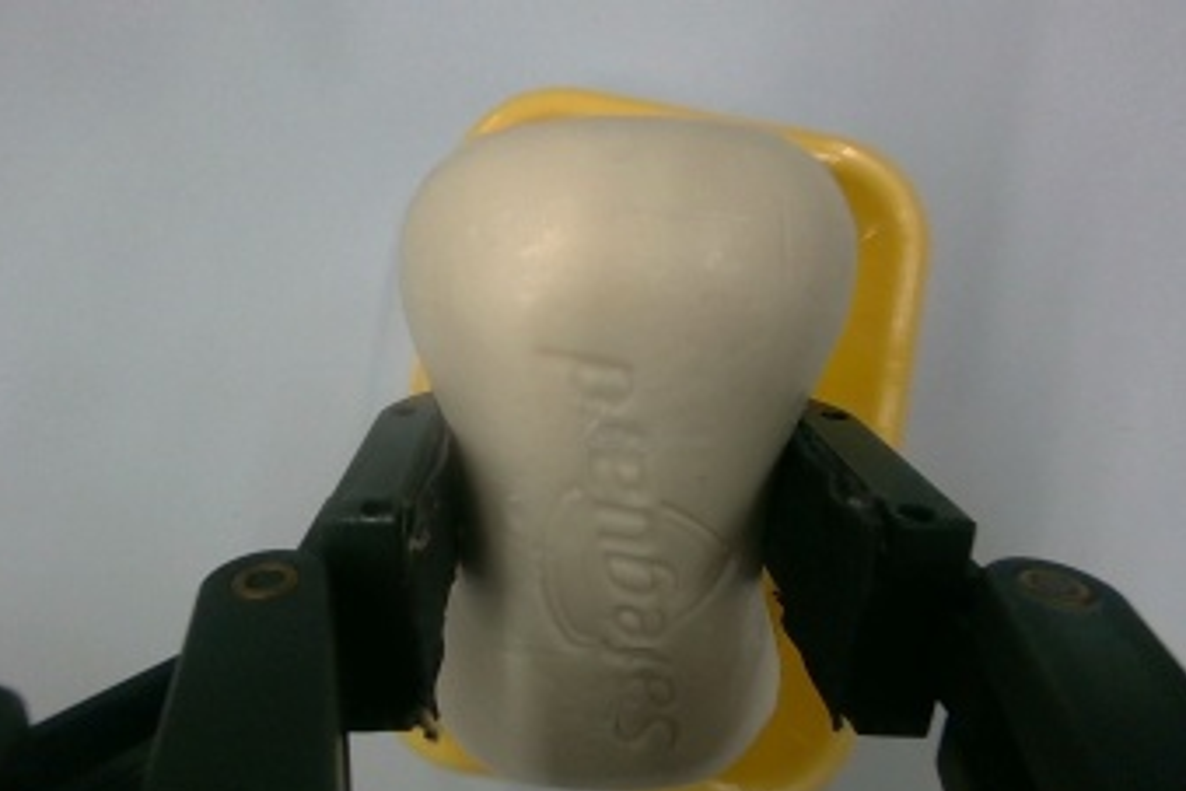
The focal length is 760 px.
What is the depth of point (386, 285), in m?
0.177
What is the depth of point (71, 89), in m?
0.175
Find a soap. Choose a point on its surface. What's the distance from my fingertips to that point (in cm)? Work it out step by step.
Where the fingertips would meet: pixel (594, 463), depth ≈ 11.2 cm
Soap: pixel (631, 243), depth ≈ 6.3 cm
Ahead = object depth - fingertip depth = 6.3 - 11.2 = -4.9 cm
Right of the fingertips ≈ -0.1 cm
Down from the fingertips ≈ -2.1 cm
Straight-line distance = sqrt(ahead^2 + right^2 + down^2) = sqrt((-4.9)^2 + (-0.1)^2 + (-2.1)^2) = 5.3 cm
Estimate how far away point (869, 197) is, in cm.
14.6
